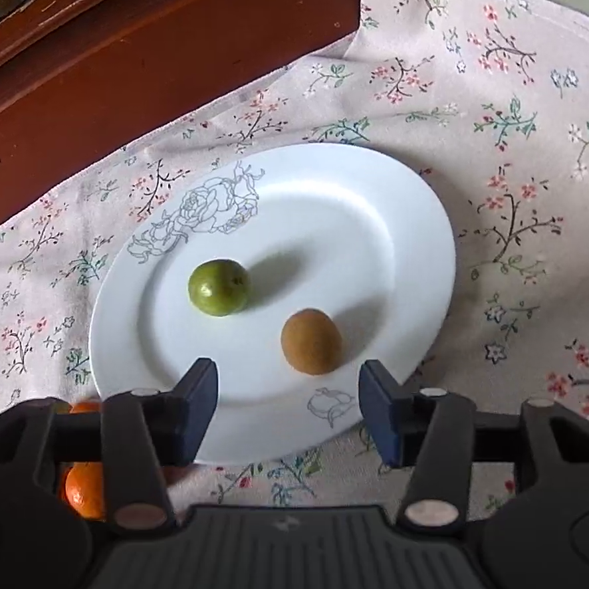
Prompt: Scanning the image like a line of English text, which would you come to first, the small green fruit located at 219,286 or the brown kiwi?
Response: the small green fruit

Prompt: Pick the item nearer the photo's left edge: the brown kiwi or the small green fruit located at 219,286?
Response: the small green fruit

